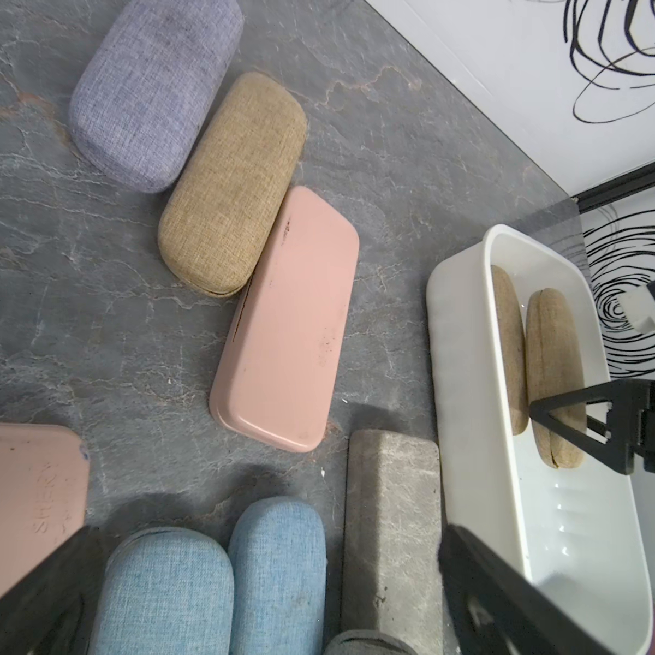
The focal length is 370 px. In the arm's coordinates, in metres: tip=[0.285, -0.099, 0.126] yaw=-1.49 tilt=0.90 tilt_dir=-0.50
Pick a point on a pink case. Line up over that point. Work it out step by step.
Pink case: at (275, 376)
Going straight down, the gripper lands at: (145, 484)
Offset right in the picture ≈ 0.060 m
Offset up in the picture ≈ 0.053 m
Picture right, in the arm's axes = (cos(yaw), sin(yaw)) = (cos(-1.49), sin(-1.49)) = (0.081, -0.997)
Picture up, in the arm's axes = (-sin(yaw), cos(yaw)) = (0.997, 0.081)
Move = offset right × picture right + offset up × picture up = 0.060 × (0.081, -0.997) + 0.053 × (0.997, 0.081) = (0.058, -0.056) m
Goal = tip + move = (0.285, -0.099) + (0.058, -0.056) = (0.343, -0.155) m
Length of the move = √(0.058² + (-0.056)²) = 0.081 m
Lined up before the move (within 0.02 m)? 0.081 ≥ 0.02, so no
